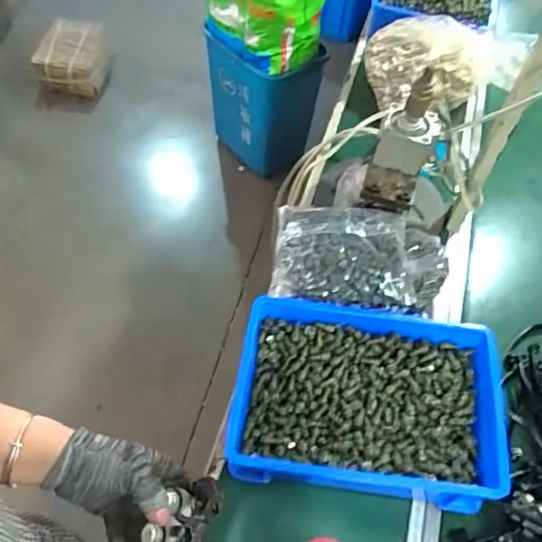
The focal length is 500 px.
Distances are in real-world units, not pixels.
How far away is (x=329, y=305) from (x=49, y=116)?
6.630ft

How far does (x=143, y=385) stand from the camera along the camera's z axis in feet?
5.33

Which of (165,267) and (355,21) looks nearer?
(165,267)

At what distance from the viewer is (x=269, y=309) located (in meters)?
0.74

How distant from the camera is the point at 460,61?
113.2 centimetres

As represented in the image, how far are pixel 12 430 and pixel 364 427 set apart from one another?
452mm

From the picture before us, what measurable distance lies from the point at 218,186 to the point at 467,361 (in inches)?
62.13

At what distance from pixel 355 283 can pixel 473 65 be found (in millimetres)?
671

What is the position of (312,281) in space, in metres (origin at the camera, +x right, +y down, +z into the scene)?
(0.061, 0.018, 0.756)

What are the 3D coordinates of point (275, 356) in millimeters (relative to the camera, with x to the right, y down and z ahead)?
(7, 127, 730)

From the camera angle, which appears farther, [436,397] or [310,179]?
[310,179]

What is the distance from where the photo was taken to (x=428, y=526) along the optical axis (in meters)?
0.64

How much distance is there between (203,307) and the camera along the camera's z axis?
182.8 centimetres

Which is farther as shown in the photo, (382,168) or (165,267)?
(165,267)

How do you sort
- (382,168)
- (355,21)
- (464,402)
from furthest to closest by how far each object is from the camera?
(355,21) > (382,168) > (464,402)

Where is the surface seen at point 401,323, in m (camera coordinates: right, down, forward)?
(0.193, 0.080, 0.743)

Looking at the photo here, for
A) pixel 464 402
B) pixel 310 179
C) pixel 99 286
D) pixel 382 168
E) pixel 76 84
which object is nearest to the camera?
pixel 464 402

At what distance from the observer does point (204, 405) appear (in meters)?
1.49

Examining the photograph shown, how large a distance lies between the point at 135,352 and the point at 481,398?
4.144ft

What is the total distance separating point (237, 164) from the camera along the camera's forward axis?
208.0cm

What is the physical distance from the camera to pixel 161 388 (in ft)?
5.34

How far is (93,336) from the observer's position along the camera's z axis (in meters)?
1.72

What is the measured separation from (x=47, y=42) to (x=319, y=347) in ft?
6.92
